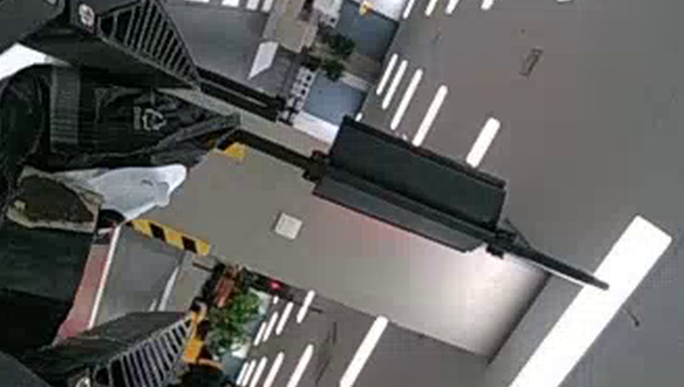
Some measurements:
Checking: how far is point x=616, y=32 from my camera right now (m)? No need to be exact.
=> 2.9 m.
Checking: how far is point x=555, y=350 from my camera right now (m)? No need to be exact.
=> 2.3 m.
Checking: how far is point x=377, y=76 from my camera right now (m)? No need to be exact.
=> 10.5 m.
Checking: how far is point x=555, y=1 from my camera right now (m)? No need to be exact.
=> 3.9 m.
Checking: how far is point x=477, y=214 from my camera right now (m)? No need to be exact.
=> 1.7 m.
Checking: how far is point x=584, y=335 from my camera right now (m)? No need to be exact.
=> 2.1 m.
